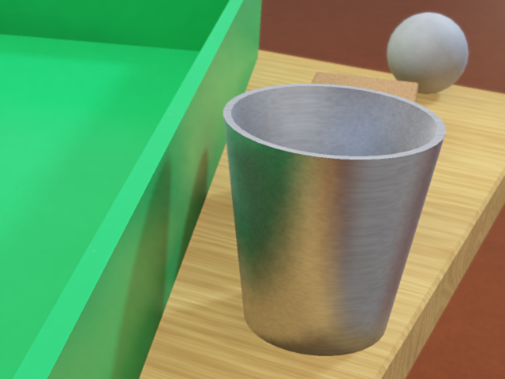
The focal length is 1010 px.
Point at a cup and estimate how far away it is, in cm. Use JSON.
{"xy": [326, 208], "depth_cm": 36.3}
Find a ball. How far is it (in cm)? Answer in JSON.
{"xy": [428, 52], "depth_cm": 68.6}
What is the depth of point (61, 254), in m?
0.458
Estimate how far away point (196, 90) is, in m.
0.459
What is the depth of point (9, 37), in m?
0.782
